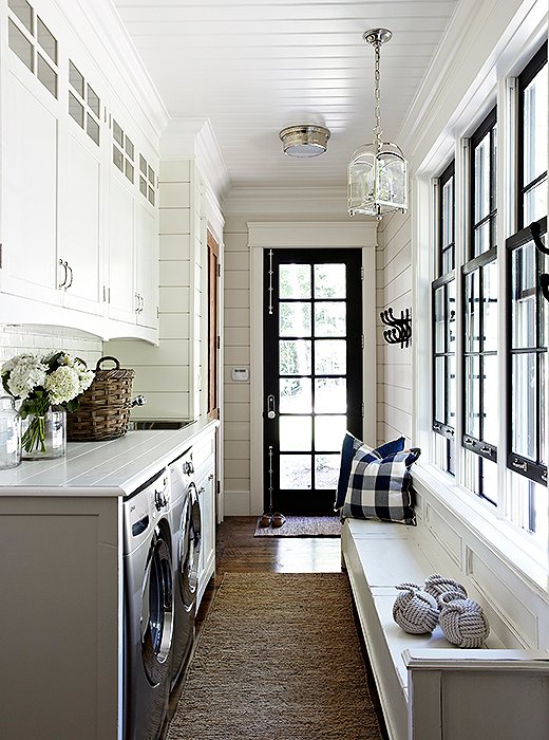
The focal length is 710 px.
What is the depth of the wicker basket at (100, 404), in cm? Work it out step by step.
Endpoints: (103, 356), (102, 441)
Actual size ≈ 35.8 cm
Apparent size = √((103 - 102)² + (441 - 356)²) = 85 px
Distance = focal length × actual size / apparent size = 710 × 35.8 / 85 = 299.0 cm
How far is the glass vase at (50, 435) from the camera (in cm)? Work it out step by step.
Endpoints: (50, 410), (49, 459)
Actual size ≈ 16.8 cm
Apparent size = √((50 - 49)² + (459 - 410)²) = 49 px
Distance = focal length × actual size / apparent size = 710 × 16.8 / 49 = 243.4 cm
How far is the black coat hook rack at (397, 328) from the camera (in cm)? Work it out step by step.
Endpoints: (401, 310), (401, 348)
Actual size ≈ 24.1 cm
Apparent size = 348 - 310 = 38 px
Distance = focal length × actual size / apparent size = 710 × 24.1 / 38 = 450.3 cm
